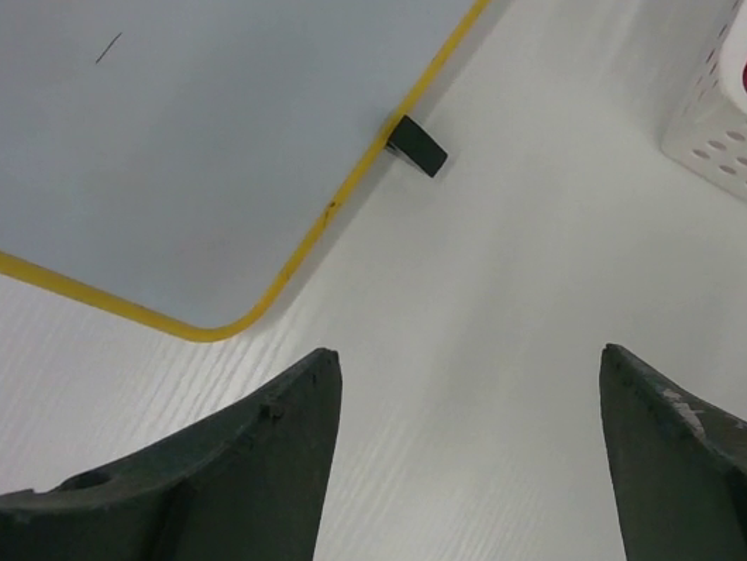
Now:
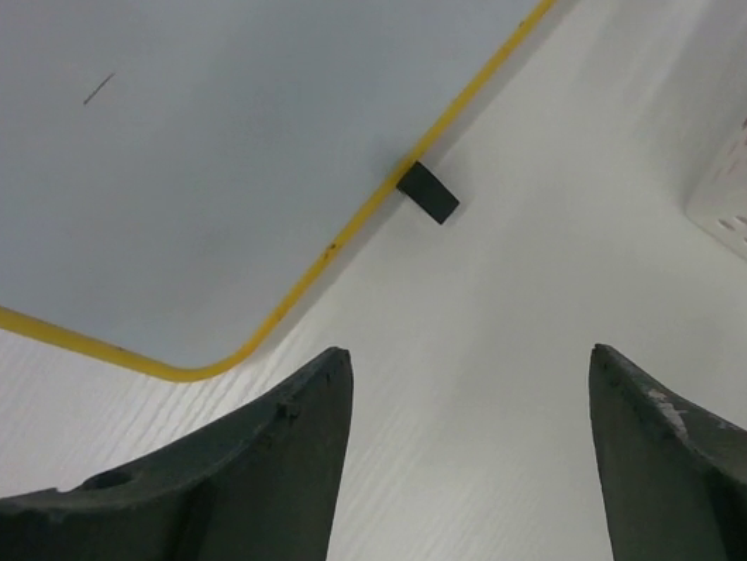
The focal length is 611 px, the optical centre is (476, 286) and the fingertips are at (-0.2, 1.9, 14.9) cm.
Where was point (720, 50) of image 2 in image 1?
out of view
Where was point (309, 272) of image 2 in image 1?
[312, 231]
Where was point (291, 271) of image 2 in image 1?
[295, 229]
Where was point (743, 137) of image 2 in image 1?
[708, 68]
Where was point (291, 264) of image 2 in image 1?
[295, 222]
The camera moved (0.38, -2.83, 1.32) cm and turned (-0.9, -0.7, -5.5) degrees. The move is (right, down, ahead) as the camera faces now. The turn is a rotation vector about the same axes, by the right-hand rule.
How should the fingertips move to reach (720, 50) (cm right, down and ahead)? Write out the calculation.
Match in image 1: out of view, so can't triangulate
Depth by eye: about 29.2 cm
Right of the camera: about 11.8 cm
Down from the camera: about -11.4 cm
Offset = (right, down, depth) - fingertips = (11.8, -11.4, 29.2) - (-0.2, 1.9, 14.9) = (12.0, -13.3, 14.3) cm
Would the fingertips close on that exact spot? no
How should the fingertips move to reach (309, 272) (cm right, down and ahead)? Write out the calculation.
Match in image 1: (312, 231)
Lens distortion: small
With the camera's turn undone = (312, 231) rotated by (0.9, 0.7, 5.5) degrees = (326, 206)
Shift in y = 206 - 272 = -66 px
Pixels from centre = 206 - 286 = -80 px
Depth = (focal length * move down - pixels from centre * move ahead) / shift = (611 * (-2.83) - (-80) * 1.32) / (-66) = (-1729.13 - (-105.6)) / (-66) = -1623.53 / (-66) = 24.6 cm
Right of the camera = (x - centre x) * depth / focal length = (309 - 476) * 24.6 / 611 = -6.7 cm
Down from the camera = (y - centre y) * depth / focal length = (272 - 286) * 24.6 / 611 = -0.6 cm
Offset = (right, down, depth) - fingertips = (-6.7, -0.6, 24.6) - (-0.2, 1.9, 14.9) = (-6.5, -2.5, 9.7) cm
Would the fingertips close on that exact spot? no
